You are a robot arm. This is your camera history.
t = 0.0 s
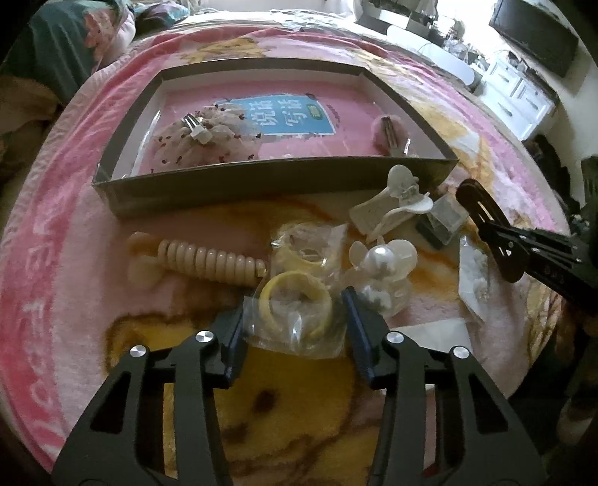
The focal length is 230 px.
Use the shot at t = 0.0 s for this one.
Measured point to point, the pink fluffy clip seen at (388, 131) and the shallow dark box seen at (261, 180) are 0.137 m apart.
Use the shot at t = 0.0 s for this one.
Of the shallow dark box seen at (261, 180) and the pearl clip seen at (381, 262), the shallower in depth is the pearl clip.
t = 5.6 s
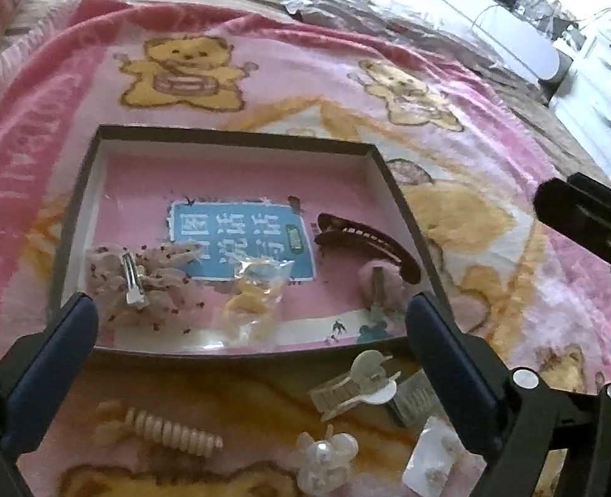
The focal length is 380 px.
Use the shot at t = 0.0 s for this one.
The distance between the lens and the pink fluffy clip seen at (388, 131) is 0.191 m.
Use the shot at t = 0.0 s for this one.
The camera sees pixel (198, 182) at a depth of 0.127 m.
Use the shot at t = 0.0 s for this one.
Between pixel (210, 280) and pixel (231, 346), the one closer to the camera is pixel (231, 346).
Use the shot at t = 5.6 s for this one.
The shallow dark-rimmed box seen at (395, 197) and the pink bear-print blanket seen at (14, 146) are 0.407 m apart.
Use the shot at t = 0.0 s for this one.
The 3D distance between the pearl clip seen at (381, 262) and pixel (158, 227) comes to 0.138 m.
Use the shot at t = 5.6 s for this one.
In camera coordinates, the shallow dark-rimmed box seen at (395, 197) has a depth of 0.384 m.
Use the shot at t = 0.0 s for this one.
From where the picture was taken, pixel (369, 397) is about 0.097 m away.
